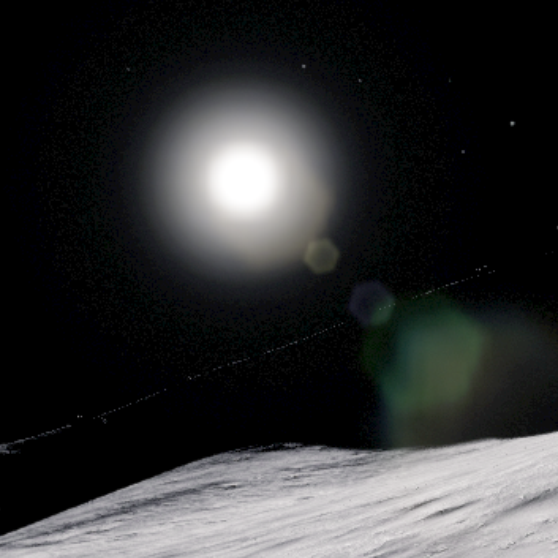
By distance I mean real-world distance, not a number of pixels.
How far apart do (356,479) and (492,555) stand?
20.6 meters

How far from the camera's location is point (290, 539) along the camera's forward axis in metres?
7.28

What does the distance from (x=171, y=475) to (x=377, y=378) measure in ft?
146

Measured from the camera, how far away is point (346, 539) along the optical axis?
546cm

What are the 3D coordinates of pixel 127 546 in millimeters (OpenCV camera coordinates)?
(-4226, 7791, 15329)

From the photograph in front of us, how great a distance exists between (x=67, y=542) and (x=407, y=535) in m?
19.6

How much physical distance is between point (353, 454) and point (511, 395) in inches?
575

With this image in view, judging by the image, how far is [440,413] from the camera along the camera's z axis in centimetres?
4003

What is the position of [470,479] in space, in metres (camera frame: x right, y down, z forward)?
(2.83, 2.97, 7.08)

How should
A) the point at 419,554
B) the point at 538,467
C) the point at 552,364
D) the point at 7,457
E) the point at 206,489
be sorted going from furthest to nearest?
1. the point at 7,457
2. the point at 552,364
3. the point at 206,489
4. the point at 538,467
5. the point at 419,554

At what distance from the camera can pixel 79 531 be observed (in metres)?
23.0

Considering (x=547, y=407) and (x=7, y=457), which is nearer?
(x=547, y=407)

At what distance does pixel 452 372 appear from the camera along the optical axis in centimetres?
6860

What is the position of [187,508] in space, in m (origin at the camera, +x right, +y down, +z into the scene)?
(-3.82, 10.22, 23.05)

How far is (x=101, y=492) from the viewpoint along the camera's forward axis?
61.9 metres

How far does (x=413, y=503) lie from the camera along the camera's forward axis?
6.32 meters

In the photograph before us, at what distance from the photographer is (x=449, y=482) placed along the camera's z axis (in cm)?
845

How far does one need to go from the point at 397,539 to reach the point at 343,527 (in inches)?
85.7

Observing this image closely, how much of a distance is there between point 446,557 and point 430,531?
1038 millimetres

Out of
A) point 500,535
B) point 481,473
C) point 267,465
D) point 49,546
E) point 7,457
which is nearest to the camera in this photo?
point 500,535

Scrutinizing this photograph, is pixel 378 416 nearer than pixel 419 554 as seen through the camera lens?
No

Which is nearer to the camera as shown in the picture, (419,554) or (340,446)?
(419,554)

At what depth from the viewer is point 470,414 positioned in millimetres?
36201
